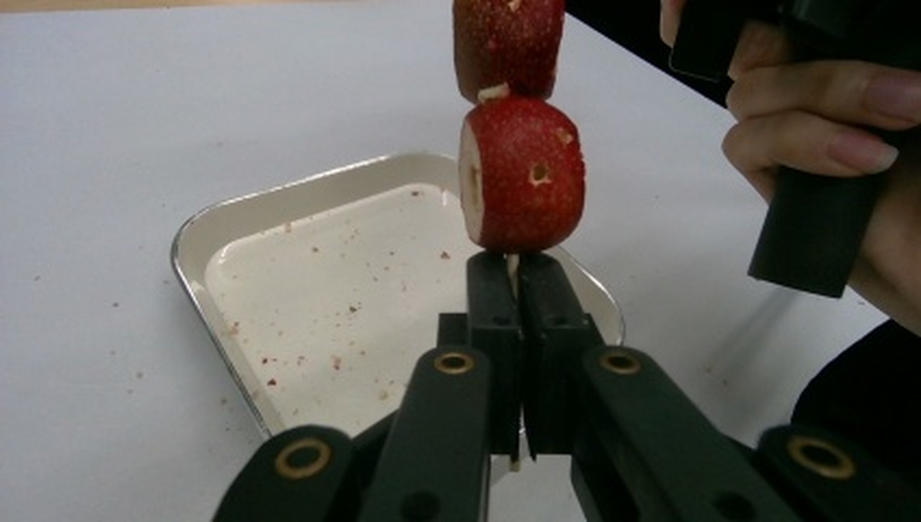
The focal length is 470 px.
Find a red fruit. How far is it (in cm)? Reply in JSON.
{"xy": [522, 166], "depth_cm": 8.6}
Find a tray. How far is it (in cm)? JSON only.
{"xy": [318, 264], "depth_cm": 21.1}
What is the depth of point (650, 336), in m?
0.23
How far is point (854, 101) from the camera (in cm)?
11.8
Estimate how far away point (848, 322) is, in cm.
26.7
